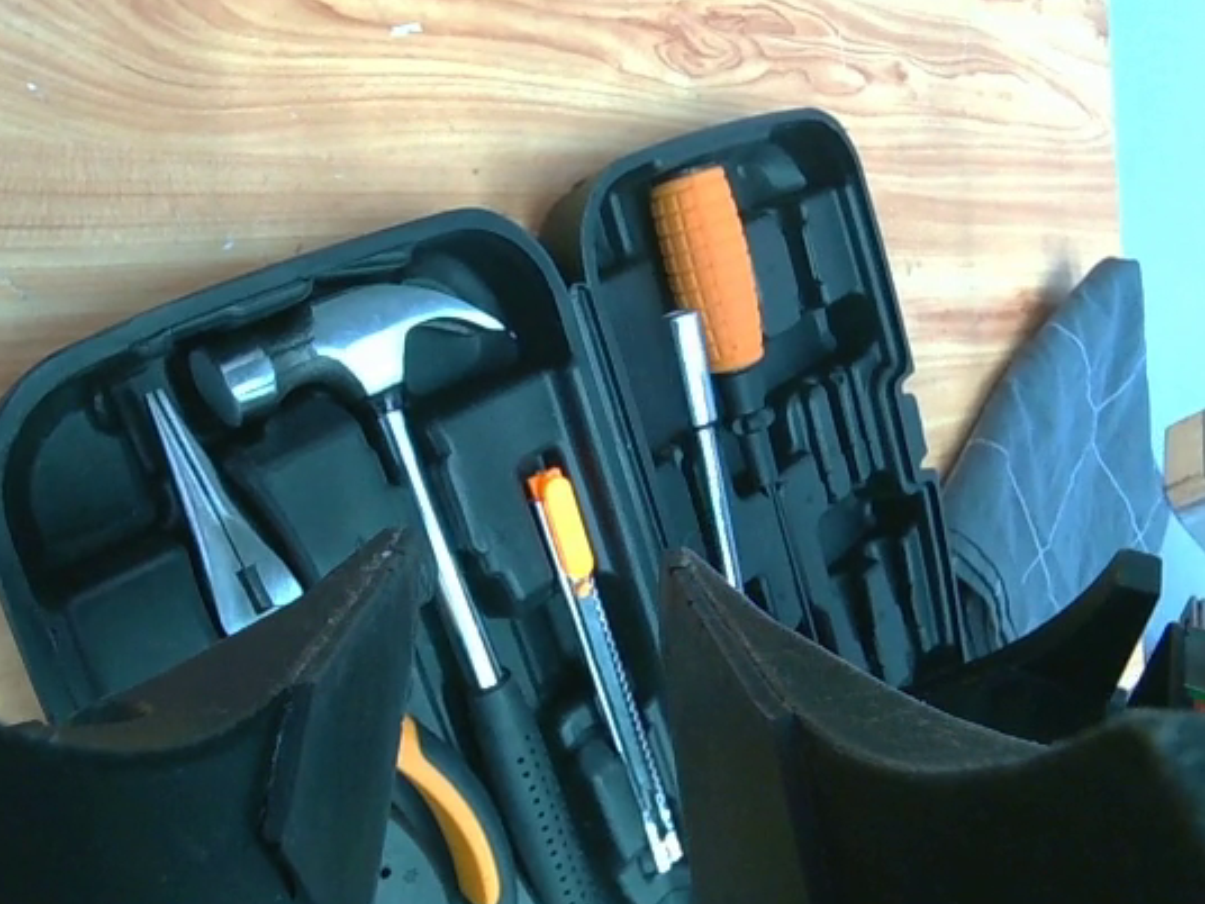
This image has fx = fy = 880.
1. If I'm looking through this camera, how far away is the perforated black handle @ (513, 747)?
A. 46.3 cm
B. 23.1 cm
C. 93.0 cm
B.
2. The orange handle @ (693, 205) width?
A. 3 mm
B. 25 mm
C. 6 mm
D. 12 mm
B.
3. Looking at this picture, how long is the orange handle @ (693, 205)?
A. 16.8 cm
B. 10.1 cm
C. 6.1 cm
C.
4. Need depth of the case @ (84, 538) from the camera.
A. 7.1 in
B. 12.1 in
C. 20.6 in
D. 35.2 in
A.
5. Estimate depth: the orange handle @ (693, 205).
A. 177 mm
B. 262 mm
B.
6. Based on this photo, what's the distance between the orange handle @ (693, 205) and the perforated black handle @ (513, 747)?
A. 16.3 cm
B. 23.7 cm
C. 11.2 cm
A.
